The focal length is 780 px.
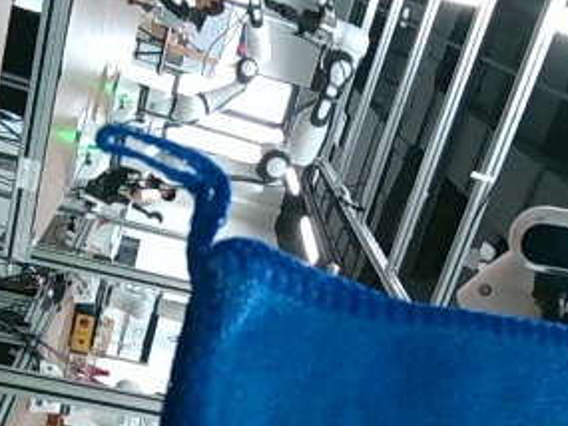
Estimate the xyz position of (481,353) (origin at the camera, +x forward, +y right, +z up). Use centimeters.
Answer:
(15.8, 4.1, -2.9)

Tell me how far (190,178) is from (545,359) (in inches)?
3.34

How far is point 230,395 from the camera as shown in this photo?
138 millimetres

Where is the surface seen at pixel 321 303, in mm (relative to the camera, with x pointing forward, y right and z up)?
(147, 7, -17)

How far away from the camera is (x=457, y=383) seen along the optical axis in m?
0.155

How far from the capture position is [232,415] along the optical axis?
138 millimetres

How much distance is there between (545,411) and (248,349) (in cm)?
6.8

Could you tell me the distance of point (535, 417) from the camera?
158 mm

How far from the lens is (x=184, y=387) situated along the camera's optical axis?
135 millimetres

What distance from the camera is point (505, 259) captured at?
36.6cm

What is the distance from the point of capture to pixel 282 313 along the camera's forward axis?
14.3 cm

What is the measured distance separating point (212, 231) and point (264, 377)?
28mm

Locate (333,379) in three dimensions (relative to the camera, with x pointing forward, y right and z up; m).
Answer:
(0.147, 0.010, -0.032)

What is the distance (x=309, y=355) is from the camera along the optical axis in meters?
0.146

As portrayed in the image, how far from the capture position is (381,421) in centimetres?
14.8
